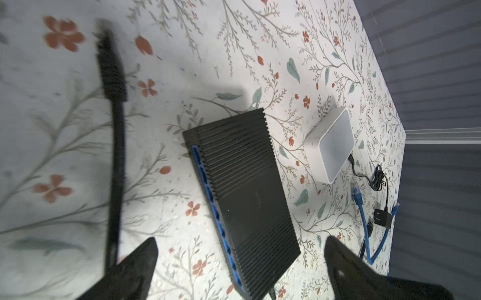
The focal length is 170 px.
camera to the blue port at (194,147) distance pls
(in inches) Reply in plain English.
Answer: It's about 4.9 inches away.
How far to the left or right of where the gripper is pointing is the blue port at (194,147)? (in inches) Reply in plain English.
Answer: Maybe 1.3 inches to the left.
